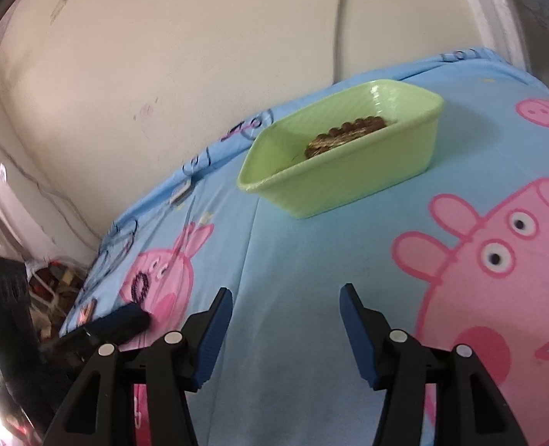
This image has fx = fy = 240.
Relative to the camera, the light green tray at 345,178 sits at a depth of 0.158m.
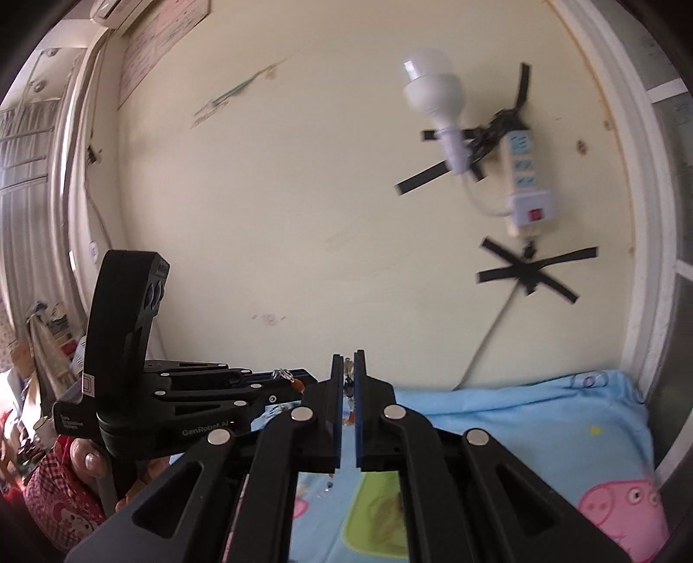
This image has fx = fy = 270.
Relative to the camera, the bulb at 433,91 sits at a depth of 0.228m.
